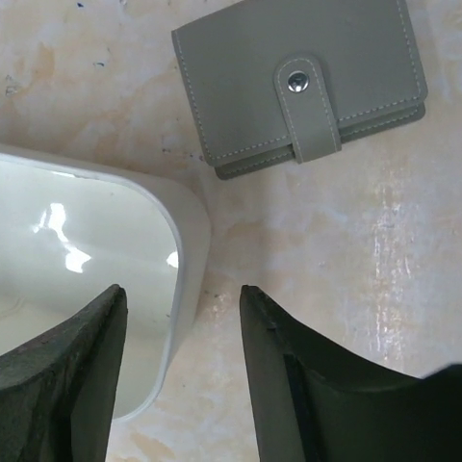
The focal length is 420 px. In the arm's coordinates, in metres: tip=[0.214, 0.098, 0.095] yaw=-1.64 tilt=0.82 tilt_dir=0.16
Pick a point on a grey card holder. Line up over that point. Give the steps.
Grey card holder: at (301, 67)
Spot straight below the gripper: (222, 260)
Gap right in the image: about 0.040 m
Gap up in the image: about 0.093 m
Image right, in the arm's axes = (cos(yaw), sin(yaw)) = (cos(-1.64), sin(-1.64)) = (-0.069, -0.998)
Image up, in the arm's axes = (-sin(yaw), cos(yaw)) = (0.998, -0.069)
Move = gap right * image right + gap up * image up = 0.040 * (-0.069, -0.998) + 0.093 * (0.998, -0.069) = (0.090, -0.046) m
New position = tip + move = (0.214, 0.098) + (0.090, -0.046) = (0.304, 0.052) m
Distance to move = sqrt(0.090^2 + (-0.046)^2) = 0.101 m
Already lined up (within 0.02 m)? 0.101 >= 0.02, so no
